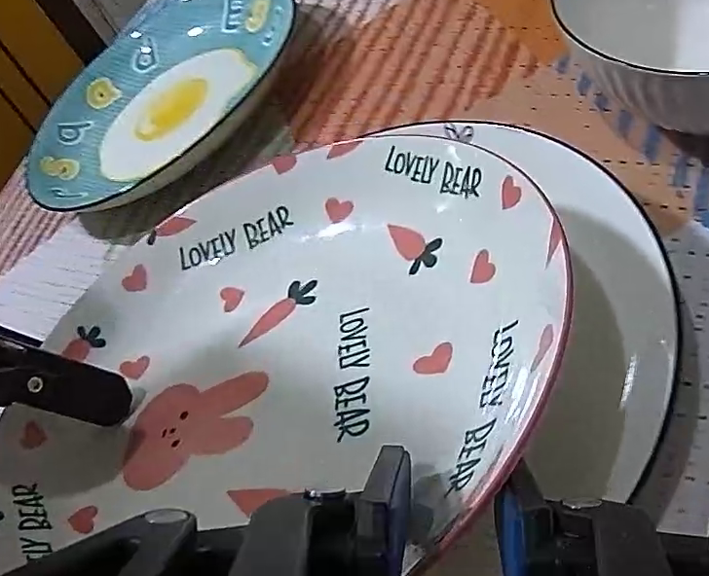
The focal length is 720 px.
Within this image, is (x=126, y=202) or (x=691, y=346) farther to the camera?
(x=126, y=202)

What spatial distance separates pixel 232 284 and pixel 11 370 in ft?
0.26

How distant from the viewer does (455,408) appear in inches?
5.99

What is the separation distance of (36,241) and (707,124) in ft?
1.29

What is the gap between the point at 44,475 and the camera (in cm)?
19.6

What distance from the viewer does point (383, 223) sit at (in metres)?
0.21

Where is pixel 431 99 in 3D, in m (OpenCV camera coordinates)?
(0.036, -0.091, 0.342)

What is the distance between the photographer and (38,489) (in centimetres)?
19.1

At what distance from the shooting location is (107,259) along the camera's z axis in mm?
389

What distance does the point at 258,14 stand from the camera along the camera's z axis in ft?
1.44

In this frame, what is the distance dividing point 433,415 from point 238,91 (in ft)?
0.99

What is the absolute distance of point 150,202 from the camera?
393 mm

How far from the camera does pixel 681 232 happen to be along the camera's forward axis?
9.46 inches

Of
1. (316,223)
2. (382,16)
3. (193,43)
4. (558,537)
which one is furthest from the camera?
(193,43)

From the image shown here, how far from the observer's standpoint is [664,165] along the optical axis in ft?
0.85

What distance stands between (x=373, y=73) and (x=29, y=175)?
223mm

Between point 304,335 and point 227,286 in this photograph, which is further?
point 227,286

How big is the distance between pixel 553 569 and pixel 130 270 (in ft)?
0.62

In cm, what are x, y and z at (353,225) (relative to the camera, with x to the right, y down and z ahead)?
(-0.1, -1.8, 21.4)

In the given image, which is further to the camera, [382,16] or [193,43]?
[193,43]

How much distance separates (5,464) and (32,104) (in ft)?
2.01

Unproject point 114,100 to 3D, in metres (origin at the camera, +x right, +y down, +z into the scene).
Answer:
(-0.168, -0.128, 0.472)

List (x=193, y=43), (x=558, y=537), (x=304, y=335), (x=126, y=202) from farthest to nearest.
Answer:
(x=193, y=43), (x=126, y=202), (x=304, y=335), (x=558, y=537)
